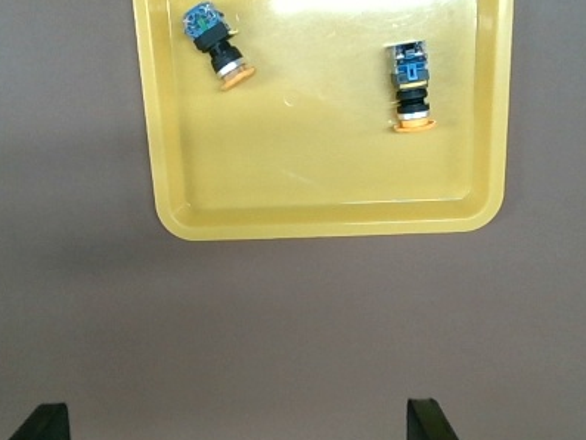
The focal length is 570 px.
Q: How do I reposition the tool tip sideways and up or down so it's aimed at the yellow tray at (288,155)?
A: 2.7 centimeters to the right; 5.9 centimeters up
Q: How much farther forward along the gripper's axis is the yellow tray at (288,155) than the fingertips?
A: 40.9 centimeters
